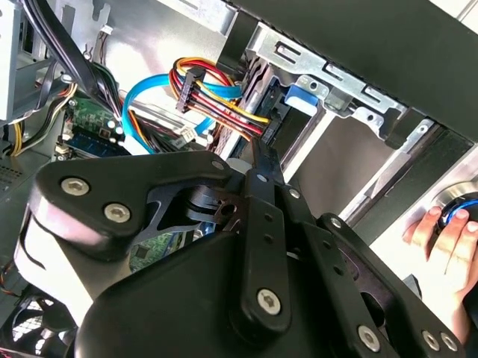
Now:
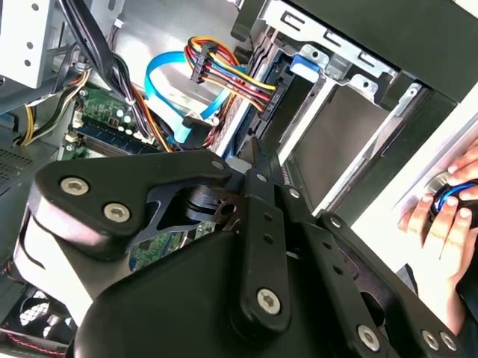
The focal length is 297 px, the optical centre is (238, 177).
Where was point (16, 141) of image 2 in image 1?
[5, 151]
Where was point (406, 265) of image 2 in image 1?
[411, 275]
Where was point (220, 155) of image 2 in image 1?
hidden
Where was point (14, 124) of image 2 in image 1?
[4, 133]
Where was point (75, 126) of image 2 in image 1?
[64, 138]
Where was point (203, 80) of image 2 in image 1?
[189, 109]
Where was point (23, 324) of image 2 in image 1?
[16, 338]
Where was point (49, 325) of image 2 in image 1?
[43, 338]
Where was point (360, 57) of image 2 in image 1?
[364, 91]
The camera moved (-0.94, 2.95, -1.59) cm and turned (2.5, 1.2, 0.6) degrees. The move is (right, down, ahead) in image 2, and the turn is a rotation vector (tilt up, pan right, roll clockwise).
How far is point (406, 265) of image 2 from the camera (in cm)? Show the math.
Same point in image 1: (411, 275)
Lens distortion: small
With the camera's turn undone = (411, 275) rotated by (-2.5, -1.2, -0.6) degrees = (406, 287)
Parallax in y = 287 − 265 = 22 px
Pixels from centre = 287 − 177 = 110 px
Depth = (focal length × move down − pixels from centre × move ahead) ÷ parallax = (297 × 2.95 − 110 × (-1.59)) ÷ 22 = (876.15 − (-174.9)) ÷ 22 = 1051.05 ÷ 22 = 47.8 cm
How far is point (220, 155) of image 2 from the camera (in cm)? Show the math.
Same point in image 1: hidden, so can't triangulate
Estimated depth ≈ 21.0 cm
